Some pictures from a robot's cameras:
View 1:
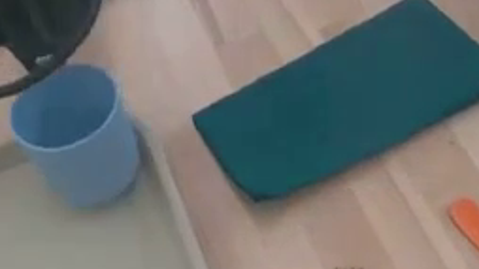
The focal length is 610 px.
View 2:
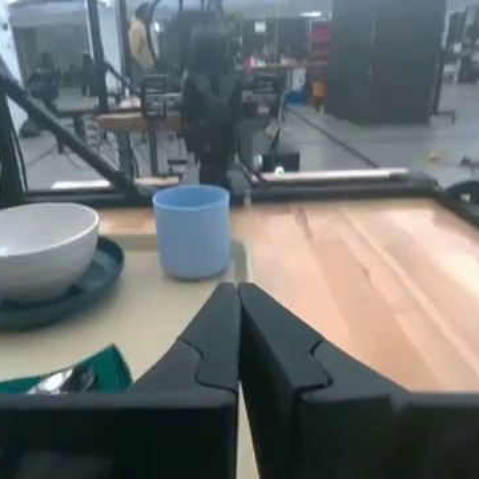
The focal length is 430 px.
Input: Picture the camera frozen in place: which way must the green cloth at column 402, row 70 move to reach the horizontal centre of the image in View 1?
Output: left
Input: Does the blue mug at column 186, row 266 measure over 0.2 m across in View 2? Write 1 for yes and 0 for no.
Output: 0
